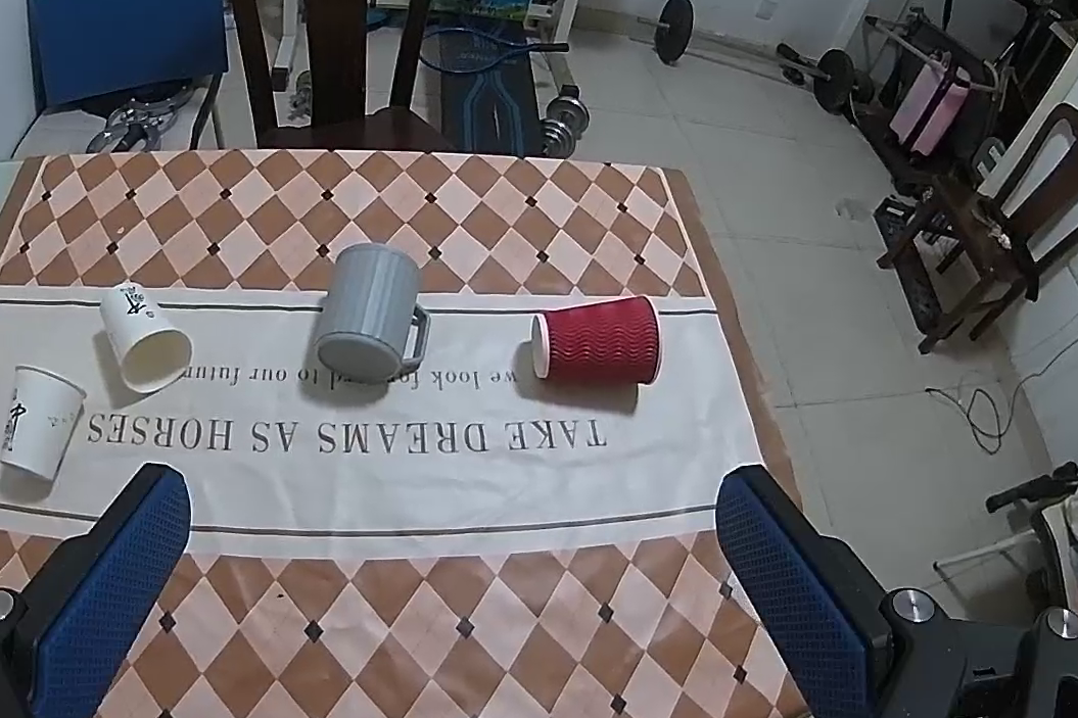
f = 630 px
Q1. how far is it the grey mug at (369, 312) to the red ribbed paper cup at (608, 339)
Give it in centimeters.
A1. approximately 20.8 centimeters

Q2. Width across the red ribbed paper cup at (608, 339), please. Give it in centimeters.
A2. approximately 7.2 centimeters

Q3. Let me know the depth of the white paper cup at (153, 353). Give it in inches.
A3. approximately 19.8 inches

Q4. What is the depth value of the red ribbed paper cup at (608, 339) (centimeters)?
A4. approximately 54.0 centimeters

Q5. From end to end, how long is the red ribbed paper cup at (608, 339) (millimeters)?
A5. approximately 114 millimeters

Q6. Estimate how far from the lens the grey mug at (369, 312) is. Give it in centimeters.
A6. approximately 51.6 centimeters

